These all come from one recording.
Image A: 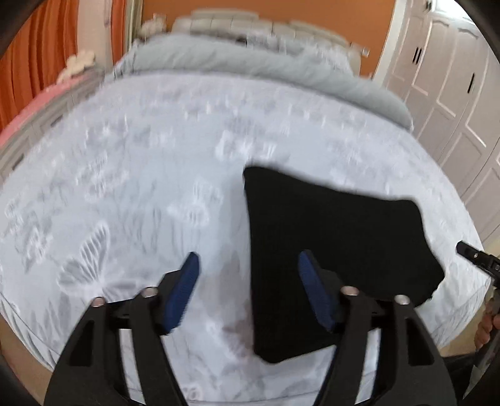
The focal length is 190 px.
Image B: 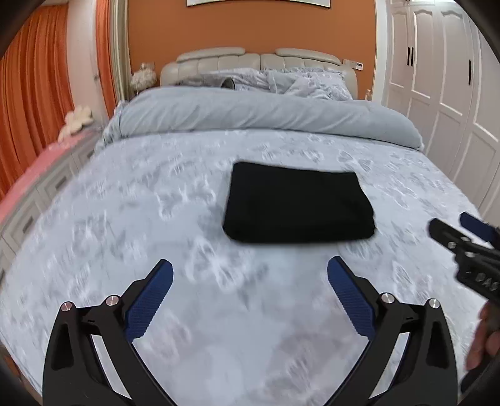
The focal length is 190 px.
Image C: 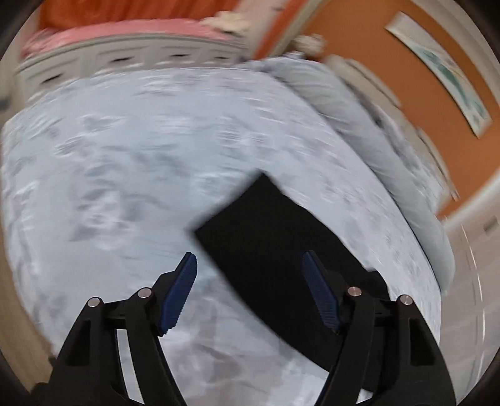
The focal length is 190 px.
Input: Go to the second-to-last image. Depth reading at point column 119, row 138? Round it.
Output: 83 cm
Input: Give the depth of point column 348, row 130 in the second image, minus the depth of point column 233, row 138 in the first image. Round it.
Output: 36 cm
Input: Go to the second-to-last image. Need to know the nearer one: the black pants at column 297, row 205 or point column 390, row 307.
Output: point column 390, row 307
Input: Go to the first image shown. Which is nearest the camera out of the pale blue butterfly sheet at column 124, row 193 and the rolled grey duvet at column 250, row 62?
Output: the pale blue butterfly sheet
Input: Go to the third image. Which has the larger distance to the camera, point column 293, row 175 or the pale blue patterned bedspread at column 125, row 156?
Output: point column 293, row 175
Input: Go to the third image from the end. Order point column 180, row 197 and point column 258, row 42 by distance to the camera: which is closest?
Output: point column 180, row 197
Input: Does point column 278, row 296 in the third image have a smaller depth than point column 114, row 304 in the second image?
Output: no
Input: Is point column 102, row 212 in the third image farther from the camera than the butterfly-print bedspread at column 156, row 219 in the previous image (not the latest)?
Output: no
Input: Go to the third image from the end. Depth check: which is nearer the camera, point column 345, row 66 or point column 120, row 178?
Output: point column 120, row 178
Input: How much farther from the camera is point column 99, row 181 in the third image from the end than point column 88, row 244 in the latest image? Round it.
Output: 10 cm
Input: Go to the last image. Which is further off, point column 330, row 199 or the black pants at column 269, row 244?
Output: point column 330, row 199
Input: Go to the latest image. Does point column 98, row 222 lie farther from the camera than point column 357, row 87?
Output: no
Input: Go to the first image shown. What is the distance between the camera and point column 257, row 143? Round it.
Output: 38 cm
